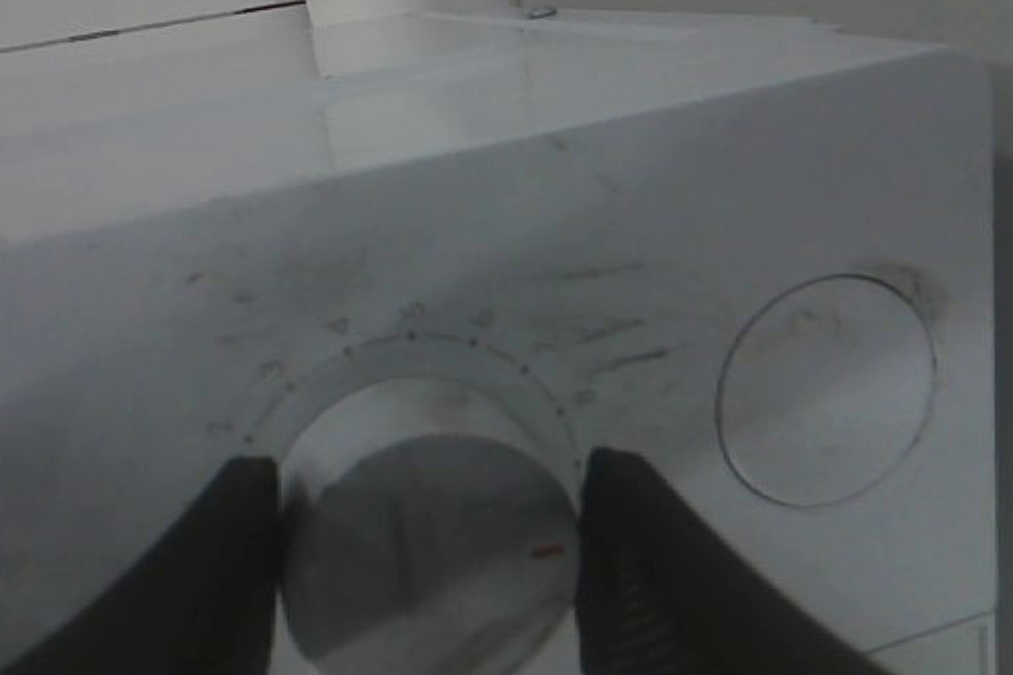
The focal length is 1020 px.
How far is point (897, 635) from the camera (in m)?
0.163
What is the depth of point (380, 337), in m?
0.132
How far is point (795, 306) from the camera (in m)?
0.145
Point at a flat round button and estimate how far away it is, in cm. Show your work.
Position in the image: (824, 392)
Opposite edges: (739, 478), (912, 305)
Apparent size = √((912 − 739)² + (478 − 305)²) = 245 px
Real size ≈ 3.6 cm
Distance = focal length × real size ÷ apparent size = 1020 × 3.6 ÷ 245 = 15.0 cm
